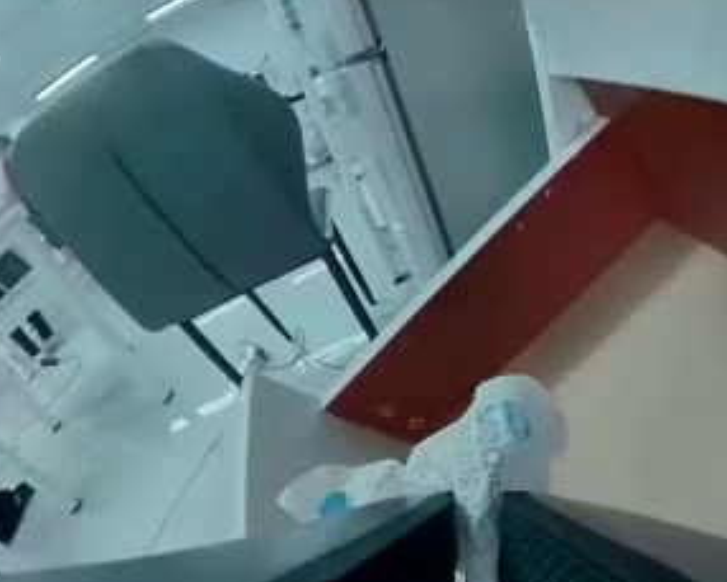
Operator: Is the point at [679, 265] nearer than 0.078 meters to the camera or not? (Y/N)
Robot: N.
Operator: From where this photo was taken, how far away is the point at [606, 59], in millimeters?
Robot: 124 millimeters.
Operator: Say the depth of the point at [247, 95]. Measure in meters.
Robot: 0.520 meters.
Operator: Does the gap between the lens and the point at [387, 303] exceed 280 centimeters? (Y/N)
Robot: N.
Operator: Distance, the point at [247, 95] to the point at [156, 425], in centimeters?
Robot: 151.7 centimeters.
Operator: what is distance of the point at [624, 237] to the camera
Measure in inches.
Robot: 8.6 inches.
